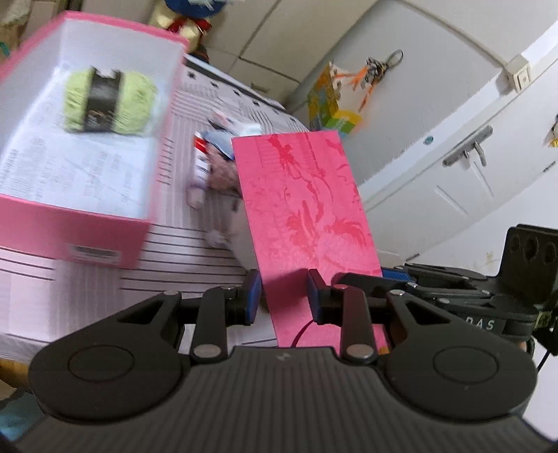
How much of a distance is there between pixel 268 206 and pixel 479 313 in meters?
0.155

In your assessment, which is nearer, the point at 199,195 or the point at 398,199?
the point at 199,195

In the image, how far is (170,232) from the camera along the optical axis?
27.5cm

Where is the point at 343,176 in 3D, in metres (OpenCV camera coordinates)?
(0.048, -0.030, 0.198)

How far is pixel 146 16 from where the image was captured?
0.629m

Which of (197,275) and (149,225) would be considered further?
(197,275)

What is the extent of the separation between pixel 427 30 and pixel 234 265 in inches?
38.37

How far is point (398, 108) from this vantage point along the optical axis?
2.407ft

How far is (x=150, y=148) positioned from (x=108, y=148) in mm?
58

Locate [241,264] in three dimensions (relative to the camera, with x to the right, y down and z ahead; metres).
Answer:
(-0.049, 0.060, 0.307)

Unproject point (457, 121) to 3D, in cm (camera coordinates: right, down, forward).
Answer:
(51.8, -27.7, 60.5)

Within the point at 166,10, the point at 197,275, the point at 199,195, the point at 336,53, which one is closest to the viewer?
the point at 197,275

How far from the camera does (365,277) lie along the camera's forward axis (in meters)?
0.163

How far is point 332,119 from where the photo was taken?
80.4 cm

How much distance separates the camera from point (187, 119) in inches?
14.74

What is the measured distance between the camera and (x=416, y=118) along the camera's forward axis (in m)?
0.679

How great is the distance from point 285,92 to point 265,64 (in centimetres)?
21.3

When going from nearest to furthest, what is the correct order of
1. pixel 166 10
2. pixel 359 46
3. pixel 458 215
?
1. pixel 166 10
2. pixel 359 46
3. pixel 458 215

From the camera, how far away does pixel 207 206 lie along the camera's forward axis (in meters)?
0.325

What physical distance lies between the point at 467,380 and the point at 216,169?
0.334 meters

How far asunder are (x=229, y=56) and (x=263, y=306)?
1013mm

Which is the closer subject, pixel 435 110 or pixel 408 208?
pixel 435 110

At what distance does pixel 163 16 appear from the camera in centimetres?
54.0
